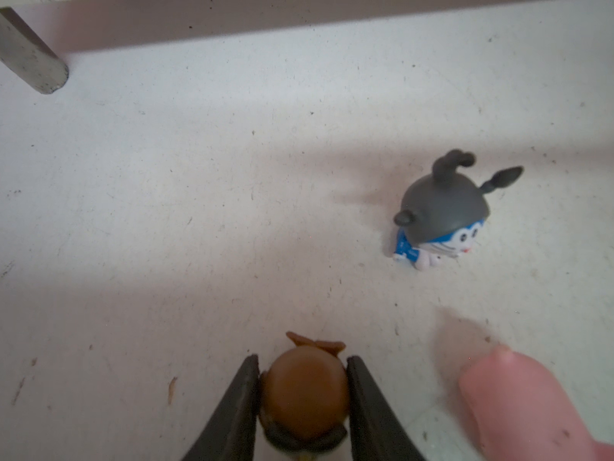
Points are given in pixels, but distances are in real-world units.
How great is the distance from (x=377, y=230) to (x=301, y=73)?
0.343 ft

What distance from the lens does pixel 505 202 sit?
131 millimetres

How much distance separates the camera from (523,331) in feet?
0.372

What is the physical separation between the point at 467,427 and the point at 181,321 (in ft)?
0.409

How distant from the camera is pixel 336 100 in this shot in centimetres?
15.3

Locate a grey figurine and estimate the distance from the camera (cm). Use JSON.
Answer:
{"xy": [444, 204], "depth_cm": 8.9}

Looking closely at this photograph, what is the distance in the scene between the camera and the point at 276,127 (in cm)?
14.8

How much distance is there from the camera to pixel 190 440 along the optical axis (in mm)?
104

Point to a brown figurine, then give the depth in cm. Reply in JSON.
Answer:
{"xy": [303, 393], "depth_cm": 8.5}

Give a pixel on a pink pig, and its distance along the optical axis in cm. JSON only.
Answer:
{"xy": [520, 403], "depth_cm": 8.6}

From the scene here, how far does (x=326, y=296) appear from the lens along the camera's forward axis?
119mm

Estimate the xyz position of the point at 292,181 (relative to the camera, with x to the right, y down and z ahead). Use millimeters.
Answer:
(-8, -25, 137)

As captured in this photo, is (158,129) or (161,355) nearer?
(161,355)

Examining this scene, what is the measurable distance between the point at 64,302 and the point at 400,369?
0.157m

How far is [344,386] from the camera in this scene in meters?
0.086

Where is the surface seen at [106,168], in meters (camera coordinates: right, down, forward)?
(-0.113, -0.033, 0.142)

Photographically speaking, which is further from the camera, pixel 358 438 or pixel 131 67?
pixel 131 67

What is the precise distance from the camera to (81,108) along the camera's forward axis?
6.13 inches

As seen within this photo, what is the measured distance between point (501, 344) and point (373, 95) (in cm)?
13.4

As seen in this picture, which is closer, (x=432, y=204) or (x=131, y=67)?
(x=432, y=204)
